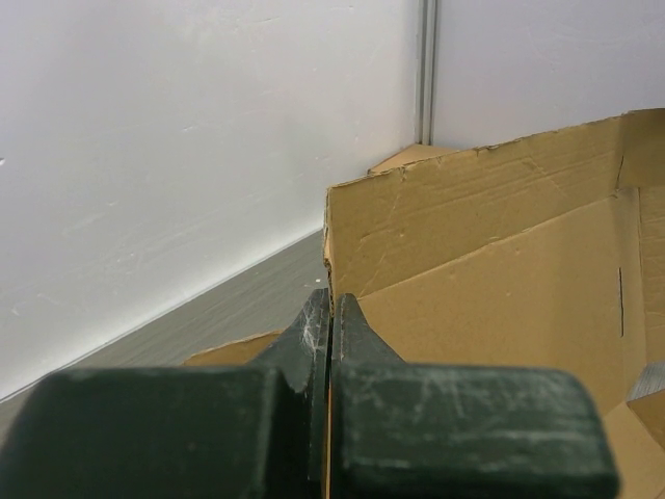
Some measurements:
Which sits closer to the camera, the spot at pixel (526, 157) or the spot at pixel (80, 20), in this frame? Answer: Comparing the spot at pixel (526, 157) with the spot at pixel (80, 20), the nearer to the camera is the spot at pixel (526, 157).
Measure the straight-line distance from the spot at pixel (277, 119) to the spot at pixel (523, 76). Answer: A string stretched from the spot at pixel (277, 119) to the spot at pixel (523, 76) would measure 438 mm.
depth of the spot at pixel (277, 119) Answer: The distance from the camera to the spot at pixel (277, 119) is 605 mm.
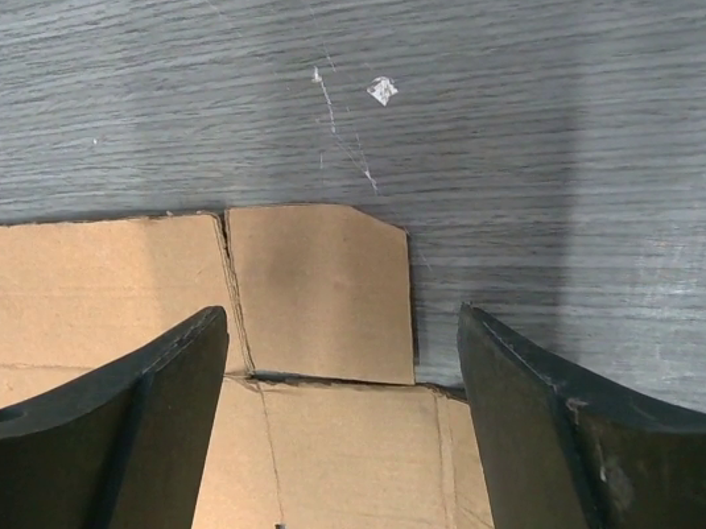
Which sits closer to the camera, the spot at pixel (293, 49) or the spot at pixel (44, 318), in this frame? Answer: Comparing the spot at pixel (293, 49) with the spot at pixel (44, 318), the nearer to the camera is the spot at pixel (293, 49).
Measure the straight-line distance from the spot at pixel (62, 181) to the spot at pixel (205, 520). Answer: A string stretched from the spot at pixel (62, 181) to the spot at pixel (205, 520) would measure 141 mm.
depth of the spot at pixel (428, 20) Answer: The distance from the camera to the spot at pixel (428, 20) is 132 mm.
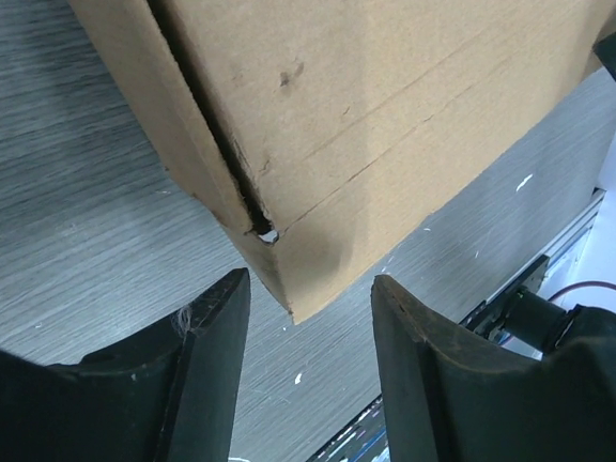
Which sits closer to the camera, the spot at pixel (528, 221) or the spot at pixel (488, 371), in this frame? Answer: Comparing the spot at pixel (528, 221) with the spot at pixel (488, 371), the nearer to the camera is the spot at pixel (488, 371).
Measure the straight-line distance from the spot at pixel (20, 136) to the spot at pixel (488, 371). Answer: A string stretched from the spot at pixel (20, 136) to the spot at pixel (488, 371) would measure 146 mm.
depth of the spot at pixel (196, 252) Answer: The distance from the camera to the spot at pixel (196, 252) is 194 mm.
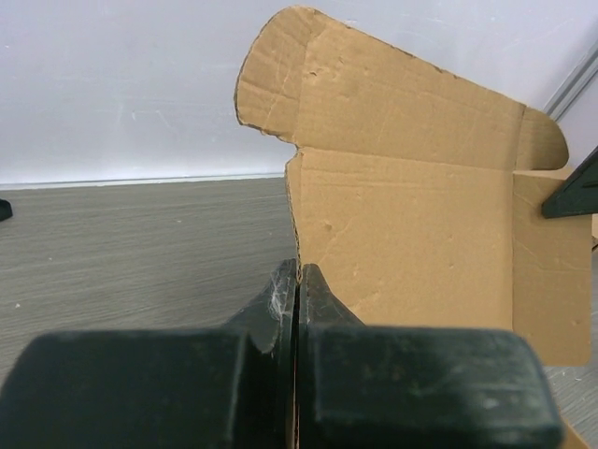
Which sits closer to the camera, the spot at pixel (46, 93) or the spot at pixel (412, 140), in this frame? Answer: Comparing the spot at pixel (46, 93) with the spot at pixel (412, 140), the nearer to the camera is the spot at pixel (412, 140).
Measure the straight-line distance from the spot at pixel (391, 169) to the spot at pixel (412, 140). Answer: A string stretched from the spot at pixel (391, 169) to the spot at pixel (412, 140) would measure 24 mm.
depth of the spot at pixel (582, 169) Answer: The distance from the camera to the spot at pixel (582, 169) is 292 mm.
